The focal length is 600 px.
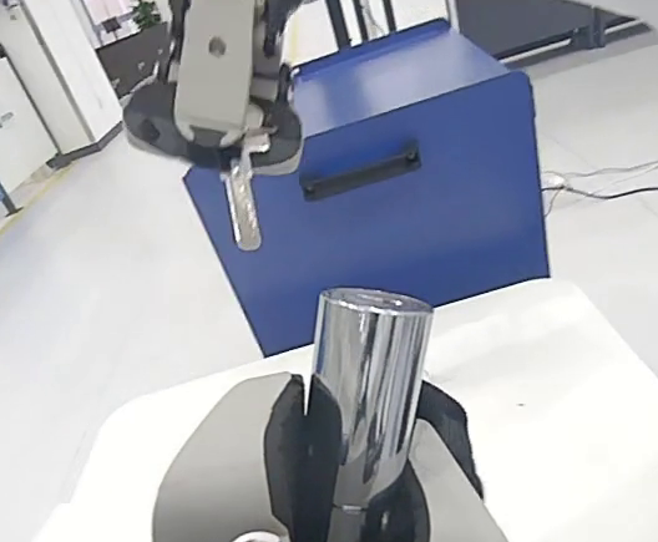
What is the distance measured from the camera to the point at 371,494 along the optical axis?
98mm

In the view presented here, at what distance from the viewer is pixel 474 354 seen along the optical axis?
632 millimetres

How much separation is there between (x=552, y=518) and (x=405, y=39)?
3.436ft

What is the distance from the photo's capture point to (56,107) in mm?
6370

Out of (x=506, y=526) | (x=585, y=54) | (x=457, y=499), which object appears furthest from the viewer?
(x=585, y=54)

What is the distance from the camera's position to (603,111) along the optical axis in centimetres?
312.8

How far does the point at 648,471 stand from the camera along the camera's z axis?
421 mm

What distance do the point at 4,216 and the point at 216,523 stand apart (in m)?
6.03

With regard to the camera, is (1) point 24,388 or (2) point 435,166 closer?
(2) point 435,166

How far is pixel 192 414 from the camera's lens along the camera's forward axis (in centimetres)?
70.3

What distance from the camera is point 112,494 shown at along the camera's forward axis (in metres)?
0.60

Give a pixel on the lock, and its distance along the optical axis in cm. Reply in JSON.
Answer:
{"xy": [368, 391], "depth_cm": 10.0}

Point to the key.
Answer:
[241,203]

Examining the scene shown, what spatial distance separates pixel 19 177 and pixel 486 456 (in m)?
6.08

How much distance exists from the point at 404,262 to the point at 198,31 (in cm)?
58.9

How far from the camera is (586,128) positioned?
297.2 cm

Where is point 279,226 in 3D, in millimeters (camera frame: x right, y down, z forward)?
(-59, -52, 765)

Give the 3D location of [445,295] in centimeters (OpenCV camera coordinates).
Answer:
(15.2, 3.2, 79.6)

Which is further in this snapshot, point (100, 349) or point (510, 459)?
point (100, 349)
